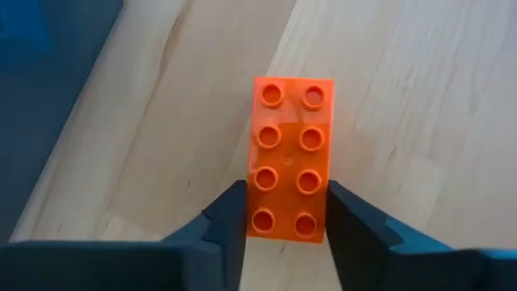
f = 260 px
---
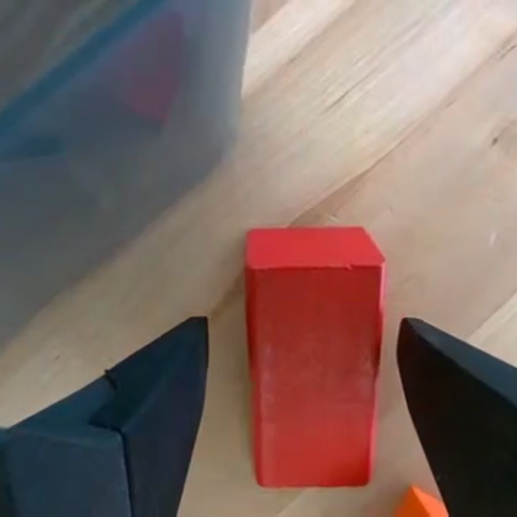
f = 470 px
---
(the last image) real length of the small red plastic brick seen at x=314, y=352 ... 6.4 cm
